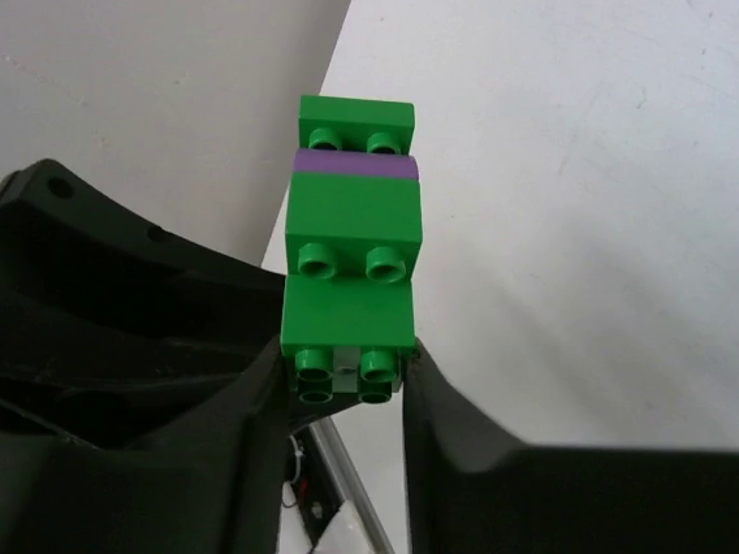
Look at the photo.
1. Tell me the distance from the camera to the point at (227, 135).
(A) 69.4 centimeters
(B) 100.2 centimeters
A
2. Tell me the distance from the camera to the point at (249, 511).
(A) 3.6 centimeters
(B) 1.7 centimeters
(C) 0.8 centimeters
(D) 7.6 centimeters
D
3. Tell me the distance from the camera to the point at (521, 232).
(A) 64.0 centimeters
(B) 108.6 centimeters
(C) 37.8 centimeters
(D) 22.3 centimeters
C
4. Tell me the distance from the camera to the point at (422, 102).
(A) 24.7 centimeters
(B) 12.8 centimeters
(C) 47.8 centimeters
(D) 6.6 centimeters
C
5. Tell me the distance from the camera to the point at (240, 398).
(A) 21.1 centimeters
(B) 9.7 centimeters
B
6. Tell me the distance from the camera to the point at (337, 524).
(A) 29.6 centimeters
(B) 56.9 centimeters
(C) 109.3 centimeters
B
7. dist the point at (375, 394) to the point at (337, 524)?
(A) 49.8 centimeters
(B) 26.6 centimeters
A
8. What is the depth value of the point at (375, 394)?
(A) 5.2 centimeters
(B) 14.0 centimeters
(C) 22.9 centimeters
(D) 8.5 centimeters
B
